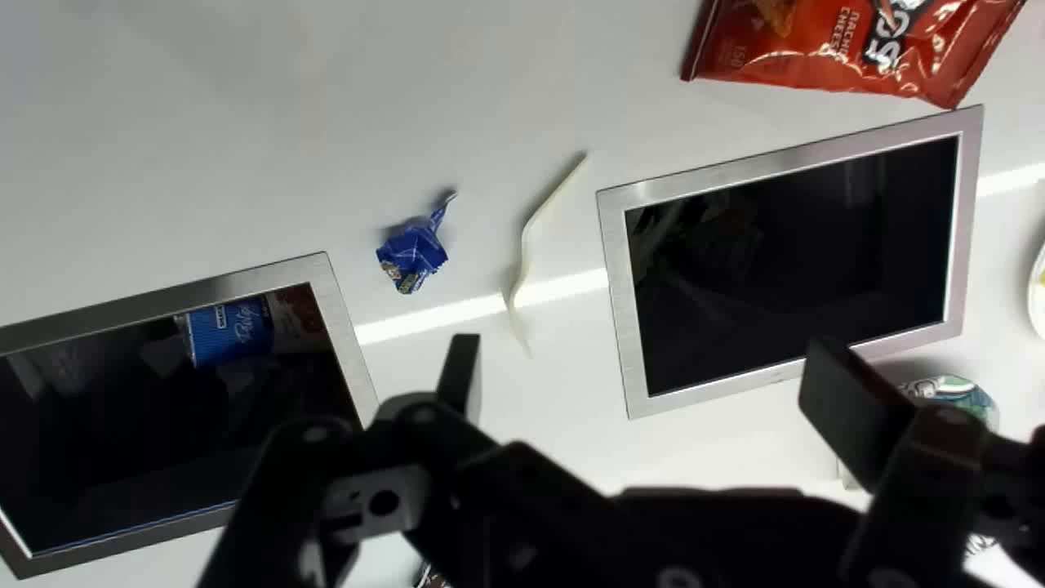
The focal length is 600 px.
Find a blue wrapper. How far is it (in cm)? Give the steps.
Location: (413, 255)
Endpoints: (409, 222), (443, 262)
Apparent size = √((443 − 409)² + (262 − 222)²) = 52 px
Real size ≈ 3.4 cm
Depth = focal length × real size ÷ apparent size = 600 × 3.4 ÷ 52 = 39.2 cm
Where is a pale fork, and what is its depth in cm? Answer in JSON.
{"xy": [526, 238], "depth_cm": 40.0}
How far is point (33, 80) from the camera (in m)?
0.34
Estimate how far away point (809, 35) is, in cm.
34.1
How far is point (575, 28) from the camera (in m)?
0.37
